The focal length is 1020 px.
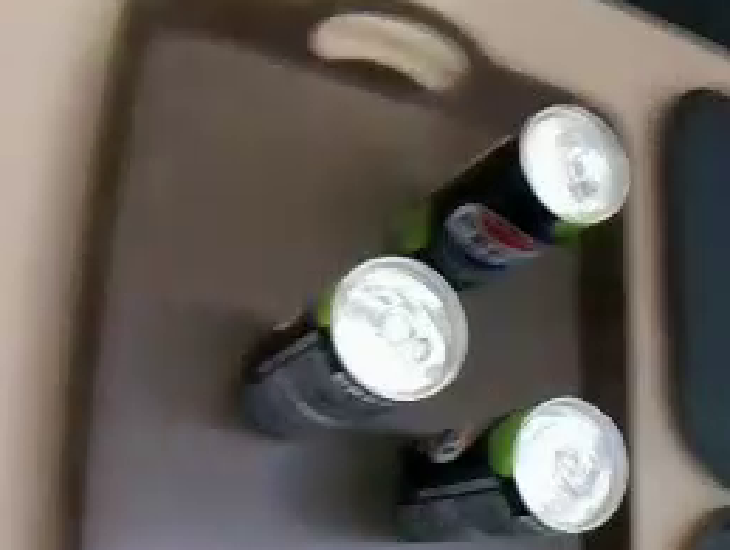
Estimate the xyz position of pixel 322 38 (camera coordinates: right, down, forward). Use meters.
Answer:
(-0.025, -0.124, 0.527)

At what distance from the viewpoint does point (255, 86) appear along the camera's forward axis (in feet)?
1.656

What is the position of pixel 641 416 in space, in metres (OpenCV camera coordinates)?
(0.152, 0.077, 0.548)

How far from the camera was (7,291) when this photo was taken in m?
0.427

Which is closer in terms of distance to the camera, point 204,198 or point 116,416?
point 116,416

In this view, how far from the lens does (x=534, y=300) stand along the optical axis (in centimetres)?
53.8

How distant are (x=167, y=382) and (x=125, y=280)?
4.9cm

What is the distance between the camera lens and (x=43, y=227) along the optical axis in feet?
1.448

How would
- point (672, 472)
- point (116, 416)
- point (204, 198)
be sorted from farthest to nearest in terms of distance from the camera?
point (672, 472) → point (204, 198) → point (116, 416)

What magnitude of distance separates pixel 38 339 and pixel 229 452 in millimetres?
98

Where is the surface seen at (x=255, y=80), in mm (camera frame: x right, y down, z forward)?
(-56, -97, 505)

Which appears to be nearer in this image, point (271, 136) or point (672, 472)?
point (271, 136)

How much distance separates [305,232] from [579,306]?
0.159 metres

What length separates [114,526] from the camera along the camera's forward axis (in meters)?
0.415

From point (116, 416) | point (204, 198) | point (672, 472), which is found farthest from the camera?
point (672, 472)

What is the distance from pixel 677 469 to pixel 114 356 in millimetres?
316

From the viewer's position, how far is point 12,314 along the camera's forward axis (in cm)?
42.6

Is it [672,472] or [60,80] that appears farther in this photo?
[672,472]

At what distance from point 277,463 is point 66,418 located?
9.8 cm

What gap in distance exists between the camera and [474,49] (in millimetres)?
538

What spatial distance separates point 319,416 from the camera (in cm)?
40.6

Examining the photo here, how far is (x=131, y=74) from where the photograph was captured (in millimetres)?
476

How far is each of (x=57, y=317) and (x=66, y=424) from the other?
0.155ft
